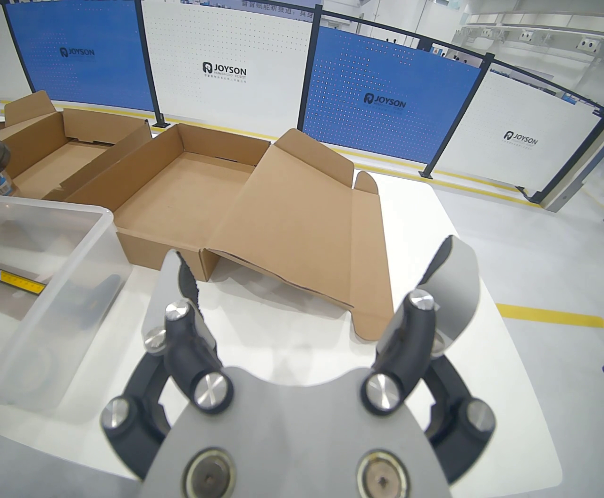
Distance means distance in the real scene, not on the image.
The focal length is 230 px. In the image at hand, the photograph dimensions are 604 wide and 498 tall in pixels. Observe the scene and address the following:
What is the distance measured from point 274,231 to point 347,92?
7.360ft

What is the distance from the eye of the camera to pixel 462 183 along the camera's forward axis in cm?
237.7

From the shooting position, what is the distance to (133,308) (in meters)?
0.27

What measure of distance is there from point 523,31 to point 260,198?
3708 millimetres

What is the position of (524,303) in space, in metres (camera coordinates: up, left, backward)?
(-0.403, -1.421, -1.351)

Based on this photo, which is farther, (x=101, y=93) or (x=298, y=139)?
(x=101, y=93)

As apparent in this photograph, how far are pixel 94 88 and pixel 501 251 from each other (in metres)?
4.11

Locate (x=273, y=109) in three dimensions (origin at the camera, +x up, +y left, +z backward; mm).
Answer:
(1302, 265, -2228)

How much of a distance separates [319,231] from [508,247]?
84.02 inches

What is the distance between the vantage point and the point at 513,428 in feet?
0.77

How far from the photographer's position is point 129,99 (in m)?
2.25

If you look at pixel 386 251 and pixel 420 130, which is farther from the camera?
pixel 420 130

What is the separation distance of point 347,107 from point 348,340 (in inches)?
92.94

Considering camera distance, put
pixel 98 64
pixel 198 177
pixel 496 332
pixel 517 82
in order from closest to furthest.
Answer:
pixel 496 332 → pixel 198 177 → pixel 517 82 → pixel 98 64

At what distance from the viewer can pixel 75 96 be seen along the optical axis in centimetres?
224.9

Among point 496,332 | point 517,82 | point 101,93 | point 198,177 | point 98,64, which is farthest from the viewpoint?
point 101,93

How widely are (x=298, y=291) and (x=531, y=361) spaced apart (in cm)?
154.5

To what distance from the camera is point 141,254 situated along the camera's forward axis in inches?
11.44

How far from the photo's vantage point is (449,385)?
2.85 inches

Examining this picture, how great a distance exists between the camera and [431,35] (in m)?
2.29

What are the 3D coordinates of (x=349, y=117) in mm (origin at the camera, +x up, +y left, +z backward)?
(1212, -483, -2204)

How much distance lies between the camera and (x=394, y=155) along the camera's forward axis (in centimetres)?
243.6

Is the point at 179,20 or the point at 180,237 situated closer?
the point at 180,237
